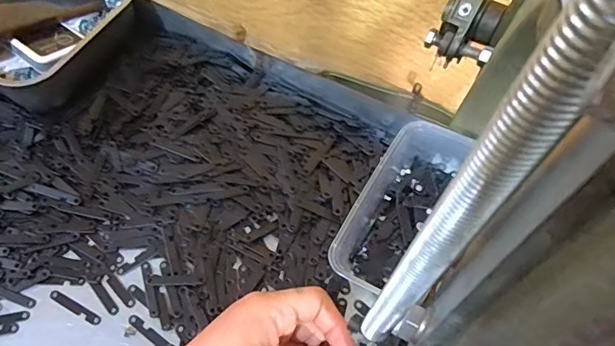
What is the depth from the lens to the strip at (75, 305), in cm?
40.2
